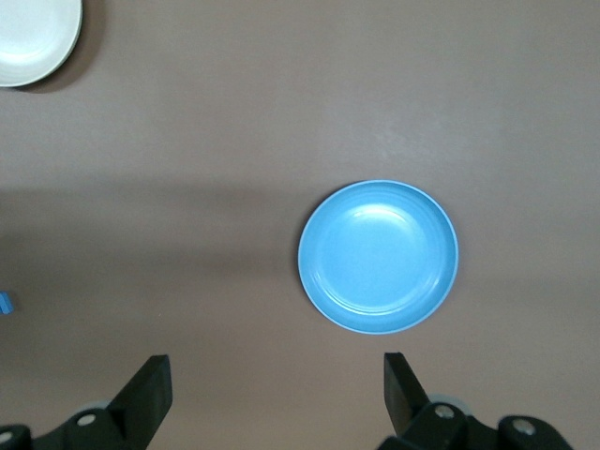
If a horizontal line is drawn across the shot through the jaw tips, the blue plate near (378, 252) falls above it.
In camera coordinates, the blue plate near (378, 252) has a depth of 0.47m.
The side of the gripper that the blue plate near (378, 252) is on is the right.
